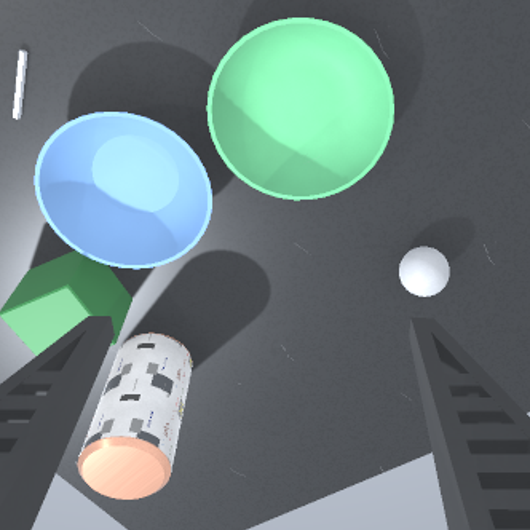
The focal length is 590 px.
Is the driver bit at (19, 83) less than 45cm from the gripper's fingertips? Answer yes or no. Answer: Yes
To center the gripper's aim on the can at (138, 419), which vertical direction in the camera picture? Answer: Down
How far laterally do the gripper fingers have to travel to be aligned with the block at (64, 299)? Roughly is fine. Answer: 17cm to the left
